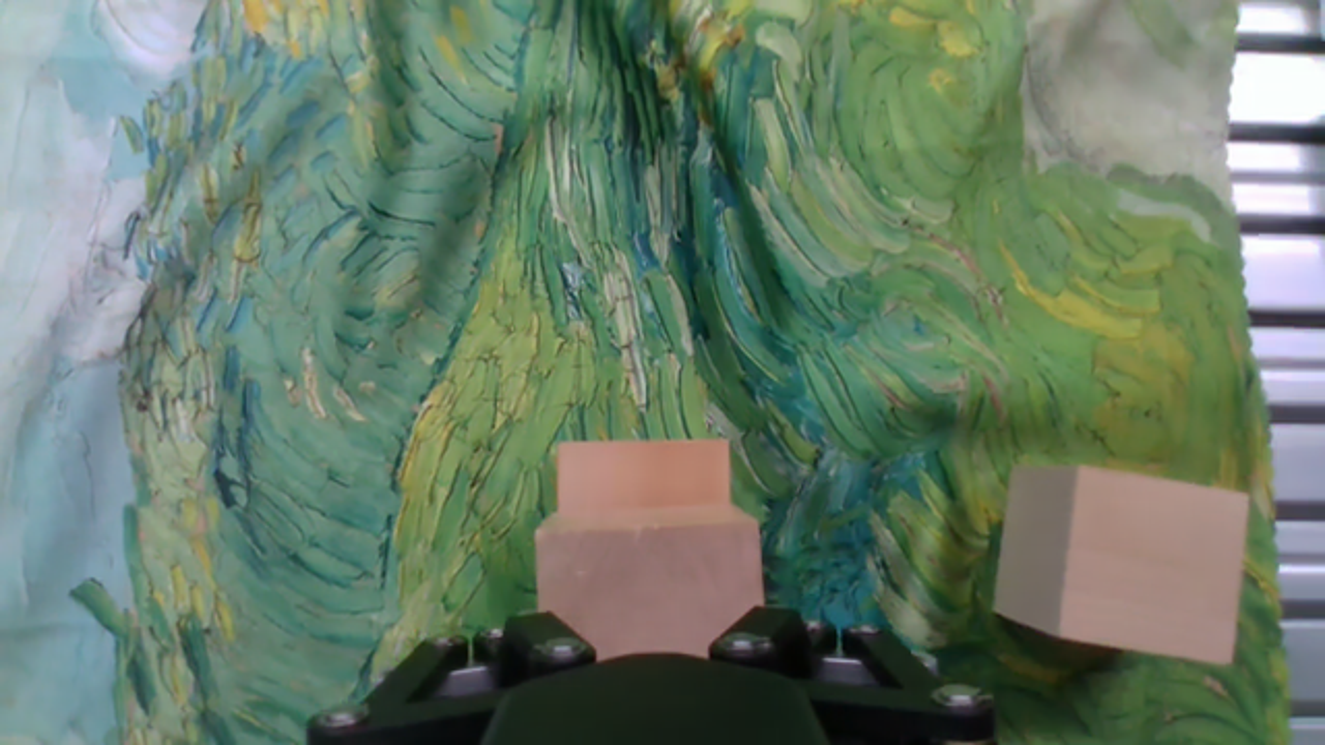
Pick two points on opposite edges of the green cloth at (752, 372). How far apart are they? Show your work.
Physical size ≈ 44.5 cm
Edges: (125, 372), (1255, 372)
Apparent size = 1255 - 125 = 1130 px
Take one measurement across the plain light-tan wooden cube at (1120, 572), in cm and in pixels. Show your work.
Physical size ≈ 5.8 cm
Edges: (1109, 647), (1136, 475)
Apparent size = √((1136 - 1109)² + (647 - 475)²) = 174 px
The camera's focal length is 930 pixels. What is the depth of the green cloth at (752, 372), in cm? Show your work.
Depth = focal length · physical size / apparent size = 930 · 44.5 / 1130 = 36.6 cm
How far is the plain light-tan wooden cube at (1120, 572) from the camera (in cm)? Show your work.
Depth = focal length · physical size / apparent size = 930 · 5.8 / 174 = 31.0 cm
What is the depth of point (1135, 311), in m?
0.38
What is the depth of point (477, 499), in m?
0.36
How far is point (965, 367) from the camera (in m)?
0.36
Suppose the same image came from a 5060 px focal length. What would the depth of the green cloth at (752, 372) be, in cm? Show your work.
Depth = focal length · physical size / apparent size = 5060 · 44.5 / 1130 = 199.3 cm
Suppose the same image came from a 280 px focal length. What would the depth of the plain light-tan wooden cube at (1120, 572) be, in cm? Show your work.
Depth = focal length · physical size / apparent size = 280 · 5.8 / 174 = 9.3 cm
